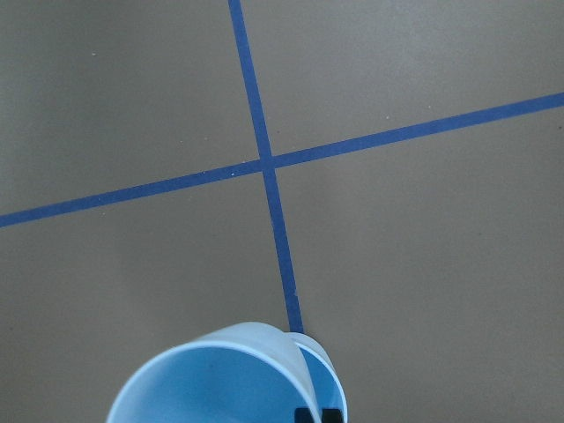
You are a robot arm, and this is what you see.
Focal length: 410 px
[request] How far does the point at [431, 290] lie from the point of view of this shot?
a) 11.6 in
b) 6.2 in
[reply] a
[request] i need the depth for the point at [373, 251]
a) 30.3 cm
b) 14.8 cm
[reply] a
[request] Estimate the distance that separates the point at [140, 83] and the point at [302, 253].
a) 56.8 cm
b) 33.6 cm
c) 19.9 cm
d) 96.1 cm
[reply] c
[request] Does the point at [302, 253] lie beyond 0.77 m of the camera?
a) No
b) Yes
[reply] a
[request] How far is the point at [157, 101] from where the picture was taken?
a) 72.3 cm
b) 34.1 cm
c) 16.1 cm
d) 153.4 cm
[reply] b
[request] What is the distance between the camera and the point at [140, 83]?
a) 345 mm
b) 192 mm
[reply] a
